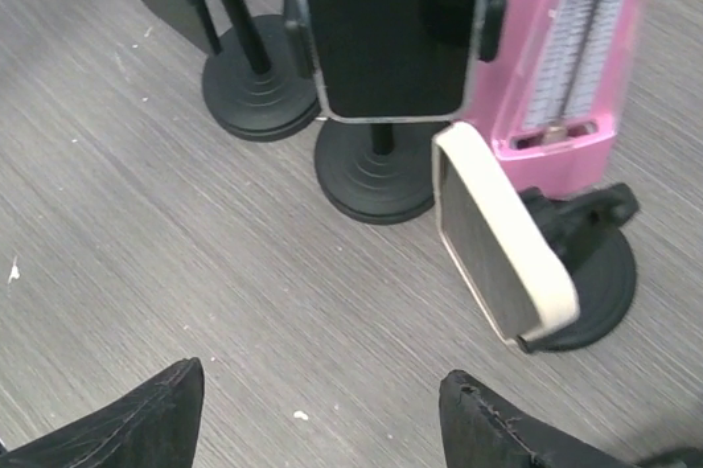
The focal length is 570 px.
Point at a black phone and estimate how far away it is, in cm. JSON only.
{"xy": [394, 39], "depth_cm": 24.8}
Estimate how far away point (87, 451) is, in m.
0.087
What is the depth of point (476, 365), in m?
0.420
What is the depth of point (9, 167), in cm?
51.2
